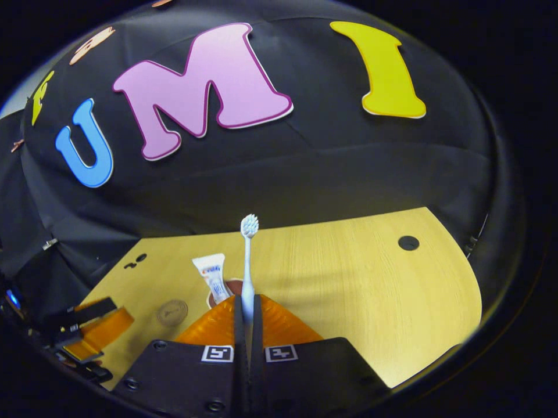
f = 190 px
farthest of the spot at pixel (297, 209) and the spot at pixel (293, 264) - the spot at pixel (297, 209)
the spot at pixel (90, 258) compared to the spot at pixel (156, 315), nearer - the spot at pixel (156, 315)
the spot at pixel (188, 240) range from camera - 599 mm
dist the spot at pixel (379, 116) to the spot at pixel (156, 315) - 724 mm
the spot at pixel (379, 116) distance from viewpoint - 312 mm
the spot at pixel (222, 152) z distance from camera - 378 mm
